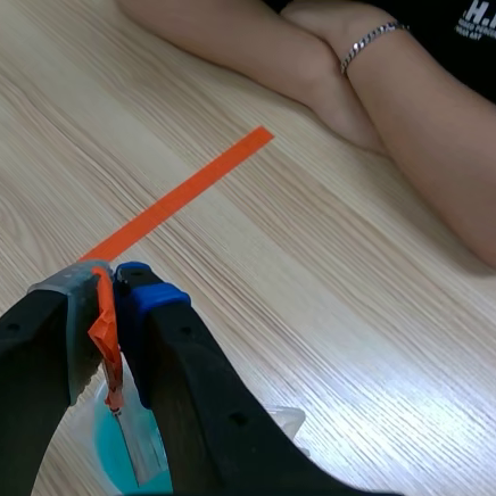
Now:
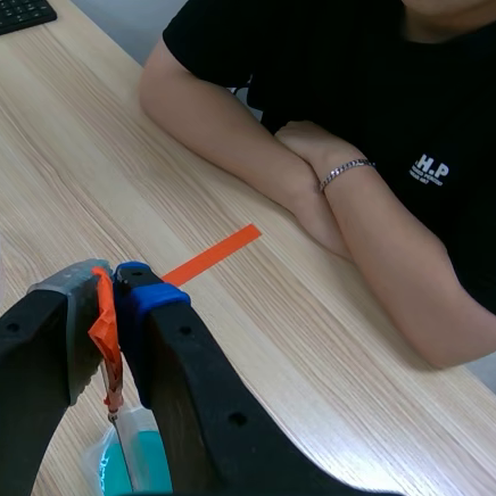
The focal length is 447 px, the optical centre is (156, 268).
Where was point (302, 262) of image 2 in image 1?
[325, 164]
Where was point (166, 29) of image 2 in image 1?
out of view
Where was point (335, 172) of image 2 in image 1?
[358, 45]
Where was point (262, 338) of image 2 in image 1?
[284, 258]
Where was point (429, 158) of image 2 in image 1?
[482, 3]
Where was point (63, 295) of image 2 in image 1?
on the gripper
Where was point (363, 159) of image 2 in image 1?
[394, 22]
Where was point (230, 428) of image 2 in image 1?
on the gripper
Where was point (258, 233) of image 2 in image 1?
[270, 136]
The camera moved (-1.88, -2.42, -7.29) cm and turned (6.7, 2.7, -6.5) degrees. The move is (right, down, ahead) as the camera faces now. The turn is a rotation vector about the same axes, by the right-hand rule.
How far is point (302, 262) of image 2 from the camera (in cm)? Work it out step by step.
Same point in image 1: (325, 164)
Lens distortion: small
Corrected for the turn = (325, 164) rotated by (-6.7, -2.7, 6.5) degrees = (306, 237)
Disparity in y = 237 - 262 = -25 px
Pixels from centre = 237 - 268 = -31 px
Depth = (focal length · move down - pixels from centre · move ahead) / disparity = (447 · (-2.42) - (-31) · (-7.29)) / (-25) = (-1081.74 - 225.99) / (-25) = -1307.73 / (-25) = 52.3 cm
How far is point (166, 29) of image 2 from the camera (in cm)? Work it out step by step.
Same point in image 1: out of view, so can't triangulate
Depth by eye ≈ 54.8 cm
